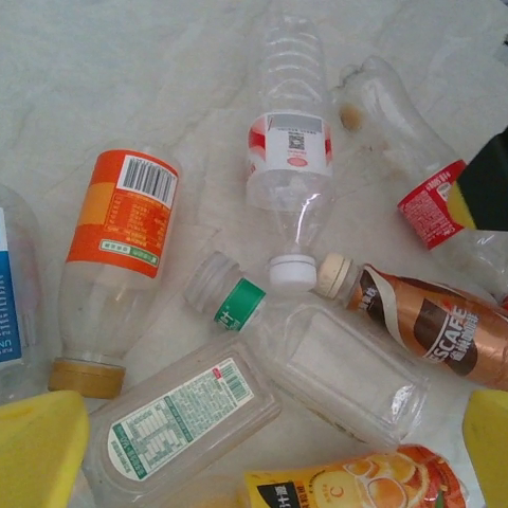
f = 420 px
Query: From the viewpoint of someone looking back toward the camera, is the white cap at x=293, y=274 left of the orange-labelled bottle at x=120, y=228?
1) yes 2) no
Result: 1
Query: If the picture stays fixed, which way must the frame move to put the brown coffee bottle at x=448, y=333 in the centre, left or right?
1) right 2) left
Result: 1
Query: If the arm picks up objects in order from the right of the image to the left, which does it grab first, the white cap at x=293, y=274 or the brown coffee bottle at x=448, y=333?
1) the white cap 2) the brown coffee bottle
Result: 2
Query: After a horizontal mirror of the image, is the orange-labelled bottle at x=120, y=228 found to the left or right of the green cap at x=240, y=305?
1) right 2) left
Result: 1
